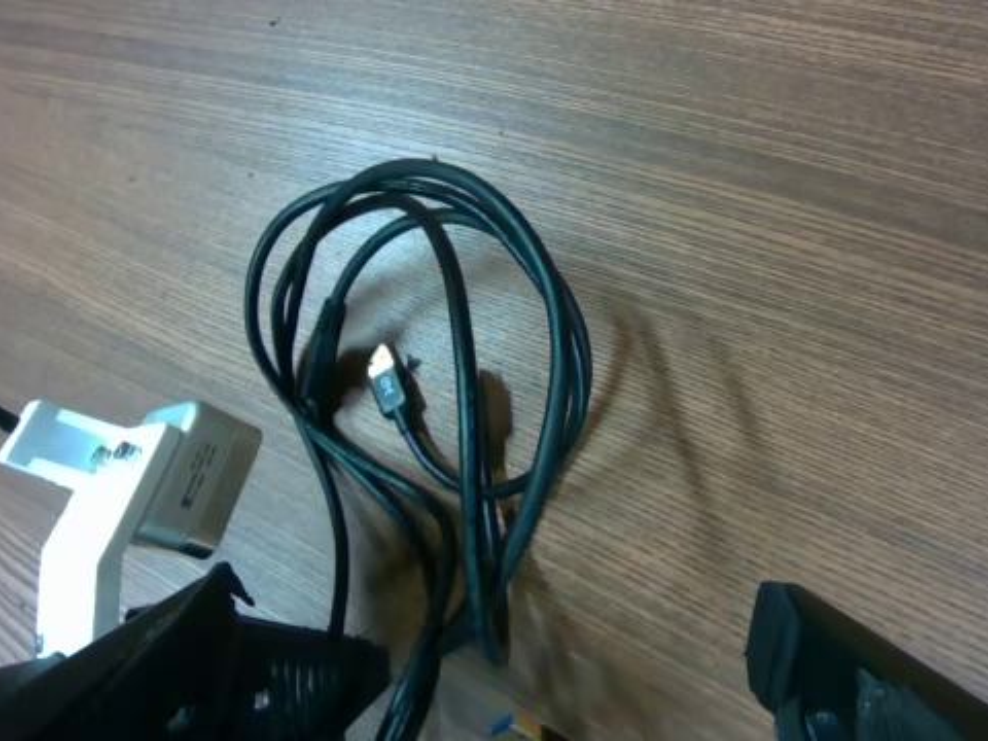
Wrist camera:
Which would a tape measure from the camera show a bigger reading for, the white bracket at (116, 495) or the silvery plug at (387, 387)?
Answer: the silvery plug
From the camera's viewpoint, on which side of the white bracket at (116, 495) is the silvery plug at (387, 387) located: left or right?
Answer: right
From this camera angle, which side of the silvery plug at (387, 387) should you search to find the white bracket at (116, 495): left or right?
Answer: left
With +z pointing forward from the camera, does the white bracket at (116, 495) have the lesser z coordinate compared with the silvery plug at (387, 387)?
Answer: yes
